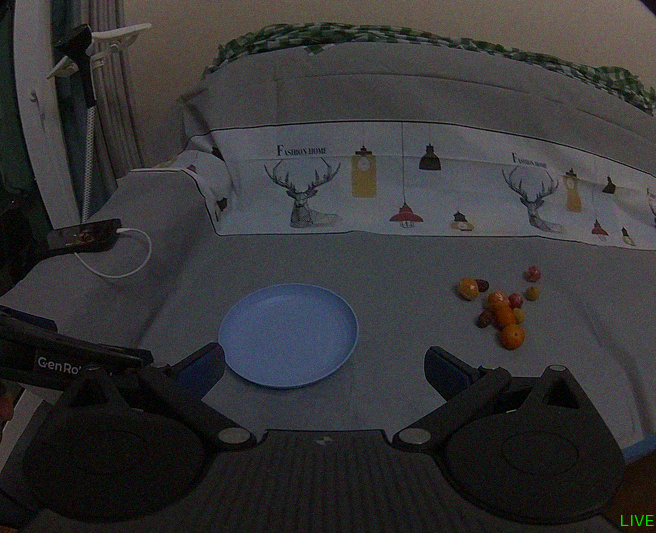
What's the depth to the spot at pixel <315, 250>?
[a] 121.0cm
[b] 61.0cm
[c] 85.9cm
b
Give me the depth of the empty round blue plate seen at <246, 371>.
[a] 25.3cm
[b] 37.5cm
b
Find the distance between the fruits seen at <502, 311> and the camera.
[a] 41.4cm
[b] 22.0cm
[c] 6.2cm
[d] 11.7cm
a
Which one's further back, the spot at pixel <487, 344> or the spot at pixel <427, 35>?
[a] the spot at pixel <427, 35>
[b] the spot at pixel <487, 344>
a
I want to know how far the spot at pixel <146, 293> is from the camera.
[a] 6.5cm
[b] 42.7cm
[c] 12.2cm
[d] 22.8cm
b
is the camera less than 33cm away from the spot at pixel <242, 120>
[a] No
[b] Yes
a
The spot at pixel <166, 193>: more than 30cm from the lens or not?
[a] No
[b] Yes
b
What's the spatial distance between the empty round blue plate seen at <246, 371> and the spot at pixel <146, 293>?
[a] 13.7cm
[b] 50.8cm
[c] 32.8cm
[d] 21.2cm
d
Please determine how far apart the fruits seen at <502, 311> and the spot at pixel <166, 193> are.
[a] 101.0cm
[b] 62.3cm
b
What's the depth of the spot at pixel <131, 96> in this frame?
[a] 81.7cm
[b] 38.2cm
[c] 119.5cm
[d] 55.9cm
a
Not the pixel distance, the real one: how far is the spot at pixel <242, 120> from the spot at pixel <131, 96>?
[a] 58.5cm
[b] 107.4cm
a
